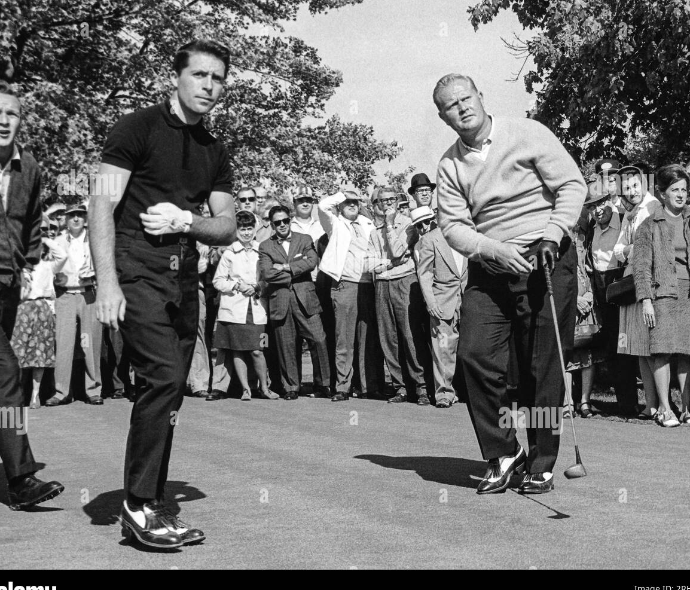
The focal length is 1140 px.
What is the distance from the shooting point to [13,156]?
7.18 meters

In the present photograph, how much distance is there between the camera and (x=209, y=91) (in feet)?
18.8

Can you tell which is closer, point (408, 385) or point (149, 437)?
point (149, 437)

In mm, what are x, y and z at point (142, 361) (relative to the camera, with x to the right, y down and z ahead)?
(-989, 323, 5541)

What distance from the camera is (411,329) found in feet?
46.1

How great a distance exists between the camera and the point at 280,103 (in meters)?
32.3

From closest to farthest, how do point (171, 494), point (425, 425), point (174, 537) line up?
1. point (174, 537)
2. point (171, 494)
3. point (425, 425)

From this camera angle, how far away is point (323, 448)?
9303 mm

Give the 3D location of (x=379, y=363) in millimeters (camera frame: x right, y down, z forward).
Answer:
(447, 886, 14758)

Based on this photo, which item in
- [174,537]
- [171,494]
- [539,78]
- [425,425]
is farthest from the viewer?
[539,78]

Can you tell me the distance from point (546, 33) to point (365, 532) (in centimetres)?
1723

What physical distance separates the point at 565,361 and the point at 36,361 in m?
9.35

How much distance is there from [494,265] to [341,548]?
2351mm

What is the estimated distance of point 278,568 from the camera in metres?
4.93

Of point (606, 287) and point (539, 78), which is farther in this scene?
point (539, 78)

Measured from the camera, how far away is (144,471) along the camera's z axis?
5.51m

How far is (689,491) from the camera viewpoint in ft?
22.6

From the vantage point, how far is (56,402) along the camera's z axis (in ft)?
49.0

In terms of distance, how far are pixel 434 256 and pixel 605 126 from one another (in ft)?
33.0

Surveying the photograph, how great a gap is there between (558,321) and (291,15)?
86.7 feet

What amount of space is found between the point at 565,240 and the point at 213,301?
9.09m

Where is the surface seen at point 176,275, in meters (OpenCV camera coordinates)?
(-0.84, -0.10, 5.67)
